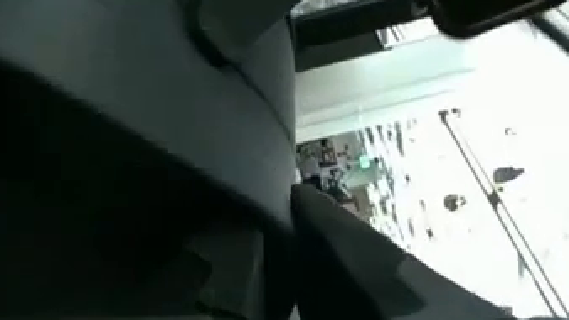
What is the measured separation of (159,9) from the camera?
0.10 m

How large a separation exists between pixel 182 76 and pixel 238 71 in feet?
0.05

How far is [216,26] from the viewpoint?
0.10 meters

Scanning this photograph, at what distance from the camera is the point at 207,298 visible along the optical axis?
63mm

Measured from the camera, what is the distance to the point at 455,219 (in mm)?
4159

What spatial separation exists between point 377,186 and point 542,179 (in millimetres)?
1225

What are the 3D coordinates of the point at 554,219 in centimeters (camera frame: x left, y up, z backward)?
(-172.3, -37.3, -374.8)

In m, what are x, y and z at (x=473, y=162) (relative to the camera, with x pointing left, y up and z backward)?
(-1.343, -0.007, -4.094)

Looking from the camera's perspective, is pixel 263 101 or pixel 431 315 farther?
pixel 263 101

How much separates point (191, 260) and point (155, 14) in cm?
5.0

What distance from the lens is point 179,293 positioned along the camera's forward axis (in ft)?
0.21

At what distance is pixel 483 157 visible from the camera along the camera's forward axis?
4088 mm

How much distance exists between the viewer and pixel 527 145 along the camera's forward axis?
387.7cm

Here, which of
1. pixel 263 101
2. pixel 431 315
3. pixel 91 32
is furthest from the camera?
pixel 263 101

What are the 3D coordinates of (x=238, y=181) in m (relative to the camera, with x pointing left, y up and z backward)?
(0.008, -0.003, -0.091)

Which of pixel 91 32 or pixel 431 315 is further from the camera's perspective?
pixel 91 32

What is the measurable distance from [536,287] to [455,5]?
4.04 meters

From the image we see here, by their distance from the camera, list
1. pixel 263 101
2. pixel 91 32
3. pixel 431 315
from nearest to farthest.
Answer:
pixel 431 315 < pixel 91 32 < pixel 263 101

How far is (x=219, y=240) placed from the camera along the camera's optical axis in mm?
79

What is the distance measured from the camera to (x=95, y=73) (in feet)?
0.27
